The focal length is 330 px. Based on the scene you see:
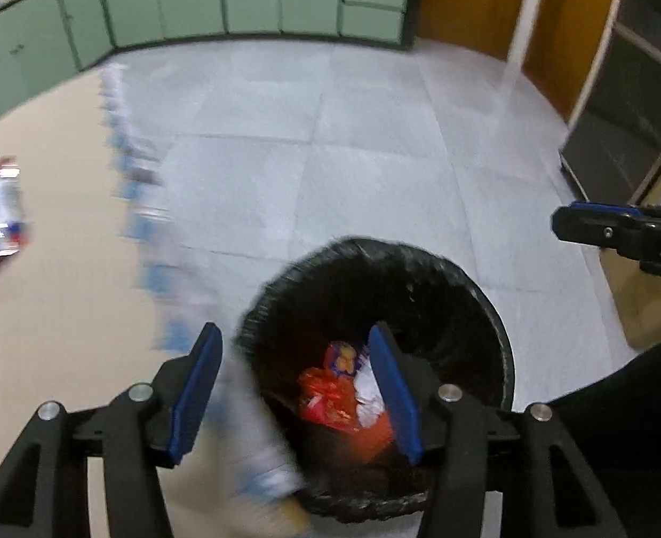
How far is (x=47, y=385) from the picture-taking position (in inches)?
4.13

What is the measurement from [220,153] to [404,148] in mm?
637

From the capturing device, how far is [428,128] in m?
1.190

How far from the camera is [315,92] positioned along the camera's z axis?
4.227 feet

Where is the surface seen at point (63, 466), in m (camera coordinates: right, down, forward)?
(-0.056, 0.045, 0.043)

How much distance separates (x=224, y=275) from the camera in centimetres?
74.5

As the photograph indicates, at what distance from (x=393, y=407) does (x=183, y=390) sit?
0.058 metres

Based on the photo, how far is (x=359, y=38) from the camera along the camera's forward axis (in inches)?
65.67

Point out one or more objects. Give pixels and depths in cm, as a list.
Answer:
- beige table [26, 354]: 11.0 cm
- black liner [454, 285]: 42.5 cm

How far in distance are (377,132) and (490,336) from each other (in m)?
0.946

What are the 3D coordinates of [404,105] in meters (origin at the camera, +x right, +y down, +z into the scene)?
(0.335, -0.700, 1.280)

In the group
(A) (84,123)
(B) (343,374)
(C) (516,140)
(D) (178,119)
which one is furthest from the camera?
(C) (516,140)

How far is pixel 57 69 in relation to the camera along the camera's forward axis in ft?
3.867

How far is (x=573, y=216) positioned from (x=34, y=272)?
30.4 cm

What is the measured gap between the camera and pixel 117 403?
0.063 metres

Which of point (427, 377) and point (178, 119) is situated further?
point (178, 119)

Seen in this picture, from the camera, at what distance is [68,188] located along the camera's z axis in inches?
6.81

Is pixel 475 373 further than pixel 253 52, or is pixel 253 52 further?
pixel 253 52
